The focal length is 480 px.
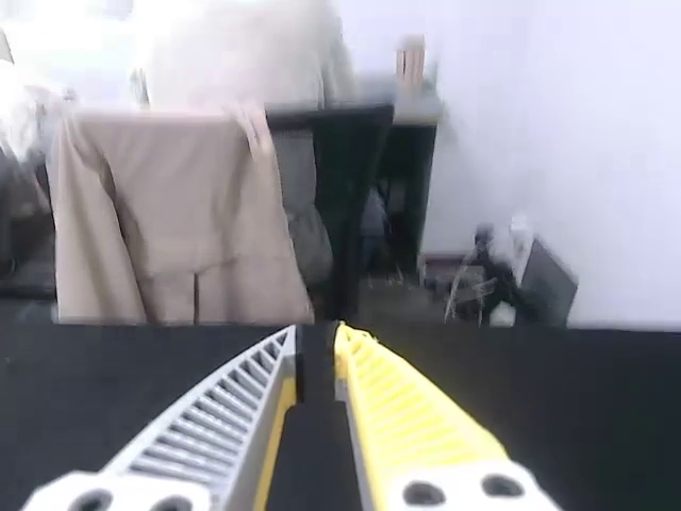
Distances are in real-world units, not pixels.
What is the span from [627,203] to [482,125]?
73.5 centimetres

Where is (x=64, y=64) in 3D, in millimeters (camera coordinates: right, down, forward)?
(-837, -585, 1537)

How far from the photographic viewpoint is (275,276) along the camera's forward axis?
78.0 cm

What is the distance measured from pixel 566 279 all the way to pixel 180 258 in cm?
103.8

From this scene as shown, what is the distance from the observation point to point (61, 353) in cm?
58.2

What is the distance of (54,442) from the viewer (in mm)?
475

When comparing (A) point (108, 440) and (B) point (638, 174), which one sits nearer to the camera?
(A) point (108, 440)

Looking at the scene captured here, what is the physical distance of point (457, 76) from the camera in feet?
5.50

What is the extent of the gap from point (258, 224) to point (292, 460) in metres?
0.37

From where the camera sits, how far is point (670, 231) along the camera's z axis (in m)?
0.97

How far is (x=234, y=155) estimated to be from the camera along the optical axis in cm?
67.5

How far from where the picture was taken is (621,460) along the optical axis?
0.46 metres

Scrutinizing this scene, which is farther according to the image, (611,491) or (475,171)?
(475,171)

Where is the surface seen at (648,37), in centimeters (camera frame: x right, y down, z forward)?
(66.4, -43.9, 100.2)

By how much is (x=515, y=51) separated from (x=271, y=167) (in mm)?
1261

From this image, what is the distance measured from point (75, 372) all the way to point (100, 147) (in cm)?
28.5

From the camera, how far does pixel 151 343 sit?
0.60 meters

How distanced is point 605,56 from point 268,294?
98.3 cm

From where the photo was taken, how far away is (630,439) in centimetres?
48.4

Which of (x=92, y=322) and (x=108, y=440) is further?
(x=92, y=322)

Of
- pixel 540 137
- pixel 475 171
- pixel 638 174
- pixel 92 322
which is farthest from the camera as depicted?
pixel 475 171

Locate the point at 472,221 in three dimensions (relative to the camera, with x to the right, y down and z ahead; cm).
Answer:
(57.0, -10.9, 192.0)

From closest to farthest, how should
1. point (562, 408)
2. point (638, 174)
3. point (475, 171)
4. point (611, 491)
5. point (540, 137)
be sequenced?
1. point (611, 491)
2. point (562, 408)
3. point (638, 174)
4. point (540, 137)
5. point (475, 171)
